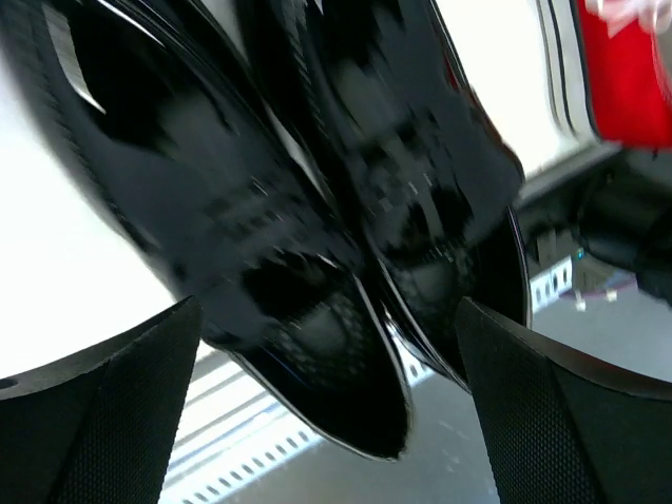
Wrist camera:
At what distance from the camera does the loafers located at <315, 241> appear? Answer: 173 mm from the camera.
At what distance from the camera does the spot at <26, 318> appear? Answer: 229 mm from the camera.
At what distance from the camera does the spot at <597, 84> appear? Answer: 241 mm from the camera.
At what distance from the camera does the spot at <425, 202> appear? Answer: 179 mm from the camera.
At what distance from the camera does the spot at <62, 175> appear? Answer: 202 mm from the camera.
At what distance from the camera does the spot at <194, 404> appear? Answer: 298 mm from the camera.
